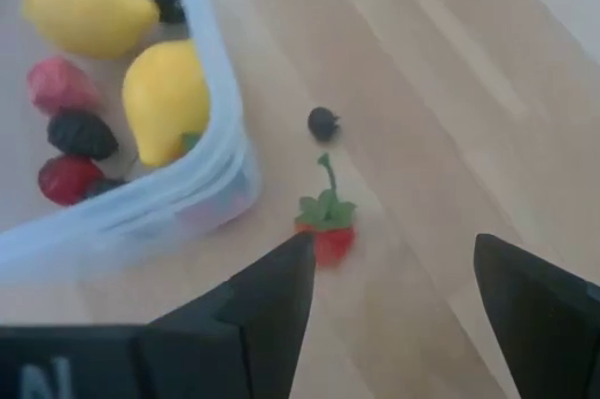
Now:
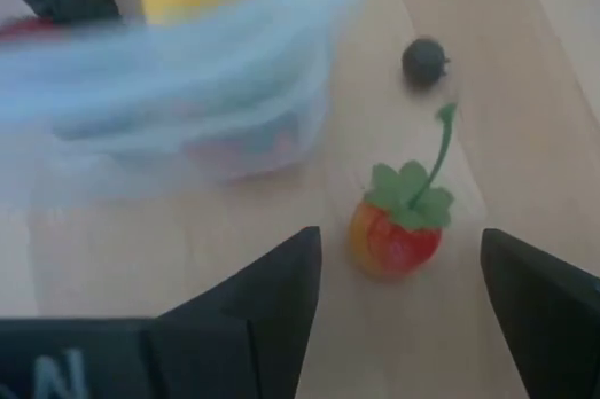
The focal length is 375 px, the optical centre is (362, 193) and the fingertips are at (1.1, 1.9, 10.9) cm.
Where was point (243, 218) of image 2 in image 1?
[221, 254]
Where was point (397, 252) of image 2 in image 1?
[325, 249]
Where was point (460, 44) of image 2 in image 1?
[346, 102]
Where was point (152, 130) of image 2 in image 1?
[150, 210]
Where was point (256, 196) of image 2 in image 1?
[226, 237]
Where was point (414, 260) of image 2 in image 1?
[340, 251]
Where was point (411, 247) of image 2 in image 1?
[332, 243]
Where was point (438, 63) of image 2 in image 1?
[331, 121]
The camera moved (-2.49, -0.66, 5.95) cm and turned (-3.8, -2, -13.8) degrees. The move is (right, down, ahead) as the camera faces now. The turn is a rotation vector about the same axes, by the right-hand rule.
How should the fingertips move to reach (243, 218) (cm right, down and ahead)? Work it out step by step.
Match in image 1: (221, 254)
Lens distortion: small
With the camera's turn undone = (221, 254) rotated by (3.8, 2, 13.8) degrees = (229, 195)
Disparity in y = 195 - 218 = -23 px
Pixels from centre = 195 - 193 = 2 px
Depth = (focal length * move down - pixels from centre * move ahead) / disparity = (375 * (-0.66) - 2 * 5.95) / (-23) = (-247.5 - 11.9) / (-23) = -259.4 / (-23) = 11.3 cm
Right of the camera = (x - centre x) * depth / focal length = (243 - 362) * 11.3 / 375 = -3.6 cm
Down from the camera = (y - centre y) * depth / focal length = (218 - 193) * 11.3 / 375 = 0.8 cm
Offset = (right, down, depth) - fingertips = (-3.6, 0.8, 11.3) - (1.1, 1.9, 10.9) = (-4.7, -1.1, 0.4) cm
Is that point where the fingertips would close? maybe
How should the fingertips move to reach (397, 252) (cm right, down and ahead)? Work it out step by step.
Match in image 1: (325, 249)
Lens distortion: small
With the camera's turn undone = (325, 249) rotated by (3.8, 2, 13.8) degrees = (329, 215)
Disparity in x = 329 - 397 = -68 px
Pixels from centre = 329 - 362 = -33 px
Depth = (focal length * move right - pixels from centre * move ahead) / disparity = (375 * (-2.49) - (-33) * 5.95) / (-68) = (-933.75 - (-196.35)) / (-68) = -737.4 / (-68) = 10.8 cm
Right of the camera = (x - centre x) * depth / focal length = (397 - 362) * 10.8 / 375 = 1.0 cm
Down from the camera = (y - centre y) * depth / focal length = (252 - 193) * 10.8 / 375 = 1.7 cm
Offset = (right, down, depth) - fingertips = (1.0, 1.7, 10.8) - (1.1, 1.9, 10.9) = (-0.1, -0.2, -0.1) cm
Is that point where the fingertips would close? yes
